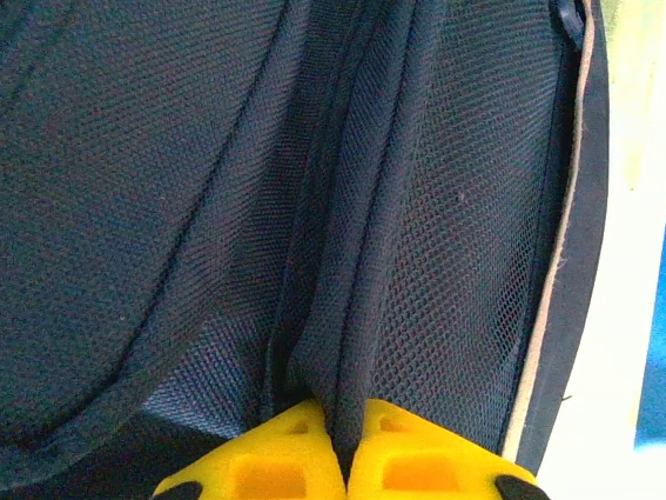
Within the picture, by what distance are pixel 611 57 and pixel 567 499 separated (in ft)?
1.985

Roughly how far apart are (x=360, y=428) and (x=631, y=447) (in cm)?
71.2

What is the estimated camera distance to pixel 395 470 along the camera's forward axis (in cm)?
7.0

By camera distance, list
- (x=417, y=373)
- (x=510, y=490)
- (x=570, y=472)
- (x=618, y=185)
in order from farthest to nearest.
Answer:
(x=570, y=472), (x=618, y=185), (x=417, y=373), (x=510, y=490)

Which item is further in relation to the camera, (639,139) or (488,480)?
(639,139)

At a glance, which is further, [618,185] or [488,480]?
[618,185]

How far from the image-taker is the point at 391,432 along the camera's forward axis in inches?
3.07

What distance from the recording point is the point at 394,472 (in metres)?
0.070

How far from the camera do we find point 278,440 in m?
0.074

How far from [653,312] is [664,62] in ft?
1.072

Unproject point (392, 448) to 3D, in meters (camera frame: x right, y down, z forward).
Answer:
(0.009, 0.031, 0.071)

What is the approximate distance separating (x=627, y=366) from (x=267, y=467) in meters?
0.696

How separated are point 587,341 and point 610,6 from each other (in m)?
0.433

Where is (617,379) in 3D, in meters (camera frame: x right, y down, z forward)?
(0.393, 0.179, 0.623)

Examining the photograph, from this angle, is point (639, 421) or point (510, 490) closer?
point (510, 490)

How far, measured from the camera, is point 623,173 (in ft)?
1.721

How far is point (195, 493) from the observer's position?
0.198ft

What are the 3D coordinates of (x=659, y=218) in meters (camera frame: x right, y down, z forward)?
(0.430, -0.042, 0.595)

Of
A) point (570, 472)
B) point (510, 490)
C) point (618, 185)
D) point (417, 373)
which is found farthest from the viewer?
point (570, 472)

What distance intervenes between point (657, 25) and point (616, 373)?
44.5cm

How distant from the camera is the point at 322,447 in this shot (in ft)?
0.234

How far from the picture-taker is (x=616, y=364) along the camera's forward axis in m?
0.624

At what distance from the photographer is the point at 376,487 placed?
61 millimetres
